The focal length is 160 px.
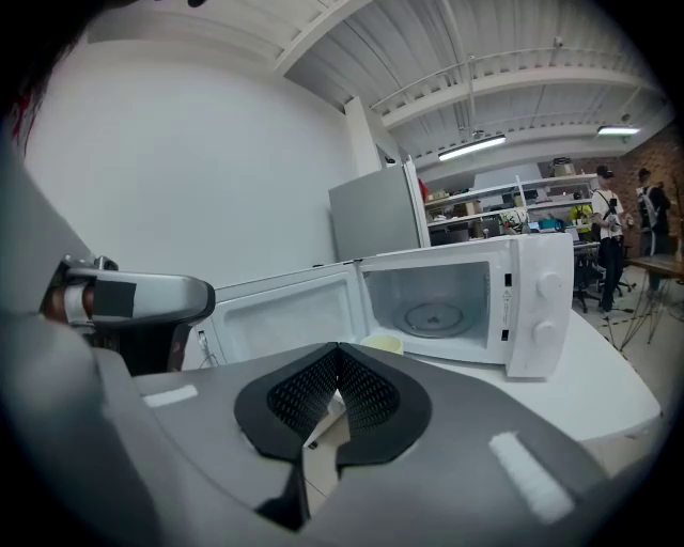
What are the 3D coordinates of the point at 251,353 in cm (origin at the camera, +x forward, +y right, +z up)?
(22.3, -14.7, -13.1)

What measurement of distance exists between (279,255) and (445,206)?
3347 millimetres

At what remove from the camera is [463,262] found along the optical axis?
232 mm

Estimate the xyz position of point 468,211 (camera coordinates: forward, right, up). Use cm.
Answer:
(240.3, 228.1, 111.2)

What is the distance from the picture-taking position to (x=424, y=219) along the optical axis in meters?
0.717

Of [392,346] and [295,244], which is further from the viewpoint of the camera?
[295,244]

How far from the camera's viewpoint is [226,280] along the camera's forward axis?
1.939 feet

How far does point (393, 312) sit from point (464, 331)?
24.0 cm

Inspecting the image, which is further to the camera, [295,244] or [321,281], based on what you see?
[295,244]

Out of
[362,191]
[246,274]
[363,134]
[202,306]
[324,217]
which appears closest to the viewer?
[202,306]

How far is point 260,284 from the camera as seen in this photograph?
23.7cm

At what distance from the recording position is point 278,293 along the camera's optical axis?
26.0 centimetres

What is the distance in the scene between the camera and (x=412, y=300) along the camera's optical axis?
580mm

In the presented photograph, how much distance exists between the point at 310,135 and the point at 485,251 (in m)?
1.371

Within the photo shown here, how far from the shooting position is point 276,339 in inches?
10.15

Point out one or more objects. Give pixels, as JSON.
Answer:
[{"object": "cup", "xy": [382, 345]}]

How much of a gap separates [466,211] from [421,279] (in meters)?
3.004

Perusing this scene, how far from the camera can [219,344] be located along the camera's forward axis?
187 millimetres
